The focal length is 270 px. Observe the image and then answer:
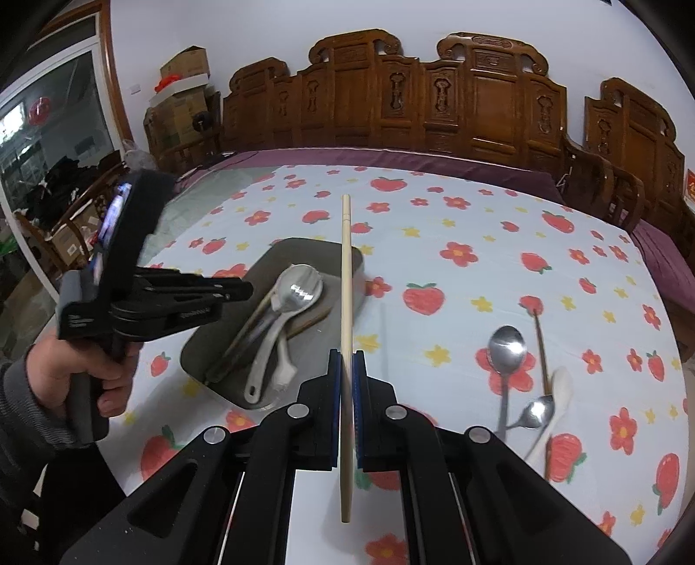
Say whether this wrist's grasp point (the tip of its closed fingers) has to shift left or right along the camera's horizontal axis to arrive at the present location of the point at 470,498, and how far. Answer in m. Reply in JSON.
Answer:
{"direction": "right", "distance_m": 0.031}

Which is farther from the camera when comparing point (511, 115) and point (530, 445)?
point (511, 115)

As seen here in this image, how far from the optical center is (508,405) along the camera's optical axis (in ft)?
0.653

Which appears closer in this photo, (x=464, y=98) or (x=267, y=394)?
(x=267, y=394)

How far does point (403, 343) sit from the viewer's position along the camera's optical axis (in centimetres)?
26.7

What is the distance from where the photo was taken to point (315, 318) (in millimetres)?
300

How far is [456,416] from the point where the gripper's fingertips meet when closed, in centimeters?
14.1

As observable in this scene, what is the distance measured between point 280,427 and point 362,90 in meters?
1.455

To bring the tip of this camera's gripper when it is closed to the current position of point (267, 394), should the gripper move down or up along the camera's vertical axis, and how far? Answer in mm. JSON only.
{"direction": "down", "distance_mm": 62}

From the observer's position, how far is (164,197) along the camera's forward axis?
126 mm

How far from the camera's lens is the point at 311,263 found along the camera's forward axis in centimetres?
34.2

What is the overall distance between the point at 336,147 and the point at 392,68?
533 mm

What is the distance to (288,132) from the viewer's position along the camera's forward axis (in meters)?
1.370

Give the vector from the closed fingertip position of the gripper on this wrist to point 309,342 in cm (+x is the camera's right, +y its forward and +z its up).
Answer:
(-4.0, 15.1, -1.6)

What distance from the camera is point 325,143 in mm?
1301

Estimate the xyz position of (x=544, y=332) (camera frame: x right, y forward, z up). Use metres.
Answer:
(0.230, 0.246, -0.046)

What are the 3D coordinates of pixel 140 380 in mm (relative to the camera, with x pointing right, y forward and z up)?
(-265, 256, -113)

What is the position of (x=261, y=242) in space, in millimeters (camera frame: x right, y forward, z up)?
(-146, 439, 87)

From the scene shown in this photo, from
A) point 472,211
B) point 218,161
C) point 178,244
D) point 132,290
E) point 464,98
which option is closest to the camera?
point 132,290

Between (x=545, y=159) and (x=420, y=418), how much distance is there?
4.223 feet

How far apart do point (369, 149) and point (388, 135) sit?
12.6 centimetres

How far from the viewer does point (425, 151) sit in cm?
108.8

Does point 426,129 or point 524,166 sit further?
point 426,129

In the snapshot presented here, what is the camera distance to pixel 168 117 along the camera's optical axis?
126.7cm

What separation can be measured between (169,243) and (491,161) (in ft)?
4.055

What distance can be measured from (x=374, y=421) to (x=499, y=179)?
1.044 m

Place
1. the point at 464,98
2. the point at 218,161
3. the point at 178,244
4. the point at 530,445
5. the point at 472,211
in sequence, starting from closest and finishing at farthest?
the point at 530,445 → the point at 472,211 → the point at 178,244 → the point at 464,98 → the point at 218,161
